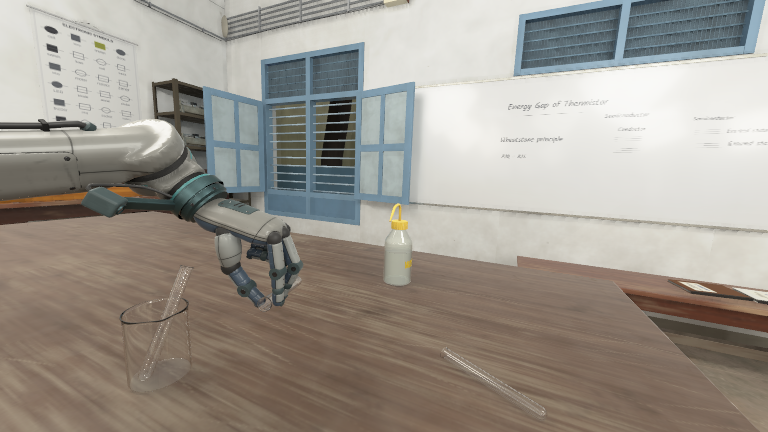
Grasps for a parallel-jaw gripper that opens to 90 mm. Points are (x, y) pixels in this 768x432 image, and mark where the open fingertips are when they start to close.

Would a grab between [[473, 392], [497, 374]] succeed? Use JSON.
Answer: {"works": true}

